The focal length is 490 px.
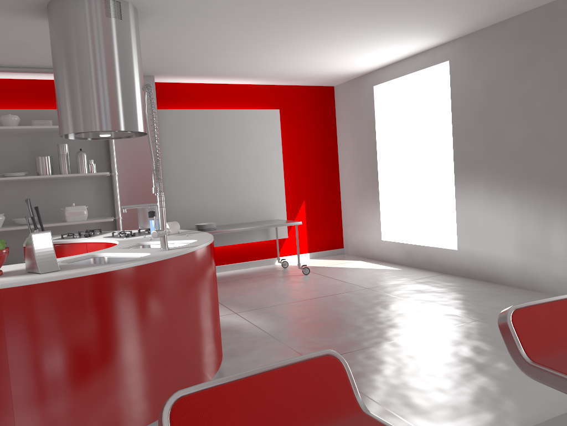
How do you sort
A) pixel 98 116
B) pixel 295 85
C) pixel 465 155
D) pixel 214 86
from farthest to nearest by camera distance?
pixel 295 85 > pixel 214 86 > pixel 465 155 > pixel 98 116

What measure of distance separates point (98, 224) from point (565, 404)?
504 cm

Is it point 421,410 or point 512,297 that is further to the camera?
point 512,297

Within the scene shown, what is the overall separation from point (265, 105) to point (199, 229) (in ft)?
7.30

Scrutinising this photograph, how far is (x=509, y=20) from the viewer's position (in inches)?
184

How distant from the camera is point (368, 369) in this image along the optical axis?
307 cm

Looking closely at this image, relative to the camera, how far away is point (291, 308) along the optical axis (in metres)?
4.67

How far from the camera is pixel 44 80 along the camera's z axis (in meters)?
5.85

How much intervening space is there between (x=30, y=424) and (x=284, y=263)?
4.92m

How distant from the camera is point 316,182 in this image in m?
7.47

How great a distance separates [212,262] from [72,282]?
1024 mm

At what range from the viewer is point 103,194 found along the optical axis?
589 centimetres

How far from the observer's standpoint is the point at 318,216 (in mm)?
7504

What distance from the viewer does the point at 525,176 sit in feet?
15.3

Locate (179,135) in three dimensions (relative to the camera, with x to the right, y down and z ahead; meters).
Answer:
(-1.32, -0.99, 6.26)

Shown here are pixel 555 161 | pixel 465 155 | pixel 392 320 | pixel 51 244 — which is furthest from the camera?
pixel 465 155

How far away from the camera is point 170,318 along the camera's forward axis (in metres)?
2.48

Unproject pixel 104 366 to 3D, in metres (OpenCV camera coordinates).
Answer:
(-0.80, 0.68, 2.19)

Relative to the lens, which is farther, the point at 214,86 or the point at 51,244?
the point at 214,86

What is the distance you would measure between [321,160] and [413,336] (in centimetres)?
425

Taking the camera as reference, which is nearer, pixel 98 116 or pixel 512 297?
pixel 98 116

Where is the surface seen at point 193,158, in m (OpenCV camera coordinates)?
(-1.16, -0.70, 6.34)

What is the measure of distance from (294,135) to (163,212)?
4.86m
